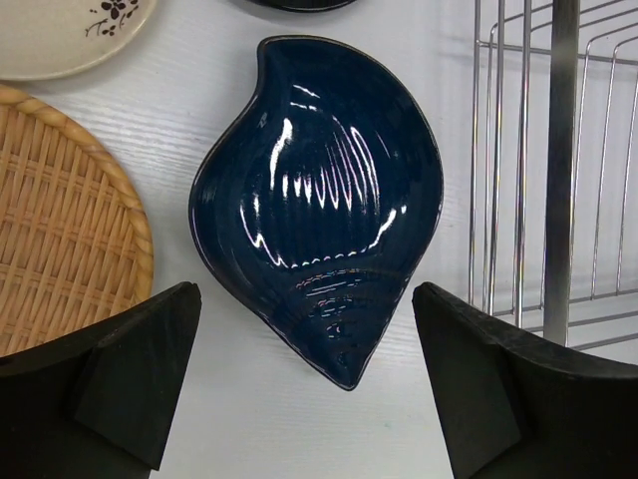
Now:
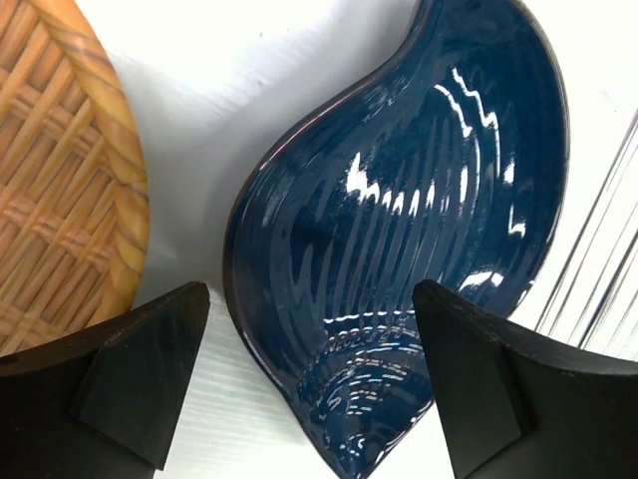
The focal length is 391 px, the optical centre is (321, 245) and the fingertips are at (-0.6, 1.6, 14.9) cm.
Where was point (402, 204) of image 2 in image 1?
[315, 181]
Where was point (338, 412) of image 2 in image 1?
[320, 338]
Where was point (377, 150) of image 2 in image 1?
[278, 152]
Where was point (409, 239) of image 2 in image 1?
[329, 203]
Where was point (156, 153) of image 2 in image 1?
[149, 193]
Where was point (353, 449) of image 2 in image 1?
[340, 363]
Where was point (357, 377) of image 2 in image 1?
[325, 311]
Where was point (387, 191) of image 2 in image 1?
[300, 176]
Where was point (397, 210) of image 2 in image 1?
[313, 186]
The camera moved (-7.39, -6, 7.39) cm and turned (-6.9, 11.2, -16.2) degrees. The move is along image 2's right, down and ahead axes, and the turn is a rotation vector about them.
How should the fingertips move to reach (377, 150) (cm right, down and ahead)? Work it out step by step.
Match in image 1: (278, 152)
Lens distortion: small
Without the rotation = (278, 152) rotated by (6.9, -11.2, 16.2) degrees = (233, 76)
Disparity in x = 233 − 377 = -144 px
Pixels from centre = 233 − 321 = -88 px
Depth = (focal length × move right − pixels from centre × move ahead) ÷ disparity = (391 × (-7.39) − (-88) × 7.39) ÷ (-144) = (-2889.49 − (-650.32)) ÷ (-144) = -2239.17 ÷ (-144) = 15.5 cm
Right of the camera = (x − centre x) × depth ÷ focal length = (377 − 321) × 15.5 ÷ 391 = 2.2 cm
Down from the camera = (y − centre y) × depth ÷ focal length = (150 − 245) × 15.5 ÷ 391 = -3.8 cm
From the fingertips = (right, down, depth) − fingertips = (2.2, -3.8, 15.5) − (-0.6, 1.6, 14.9) = (2.8, -5.4, 0.6) cm
Between the fingers? no
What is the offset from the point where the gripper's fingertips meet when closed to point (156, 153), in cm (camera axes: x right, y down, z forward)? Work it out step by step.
Match in image 1: (149, 193)
Lens distortion: small
Without the rotation = (149, 193) rotated by (6.9, -11.2, 16.2) degrees = (74, 71)
Disparity in x = 74 − 156 = -82 px
Pixels from centre = 74 − 321 = -247 px
Depth = (focal length × move right − pixels from centre × move ahead) ÷ disparity = (391 × (-7.39) − (-247) × 7.39) ÷ (-82) = (-2889.49 − (-1825.33)) ÷ (-82) = -1064.16 ÷ (-82) = 13.0 cm
Right of the camera = (x − centre x) × depth ÷ focal length = (156 − 321) × 13.0 ÷ 391 = -5.5 cm
Down from the camera = (y − centre y) × depth ÷ focal length = (153 − 245) × 13.0 ÷ 391 = -3.1 cm
From the fingertips = (right, down, depth) − fingertips = (-5.5, -3.1, 13.0) − (-0.6, 1.6, 14.9) = (-4.9, -4.7, -1.9) cm
Between the fingers? no
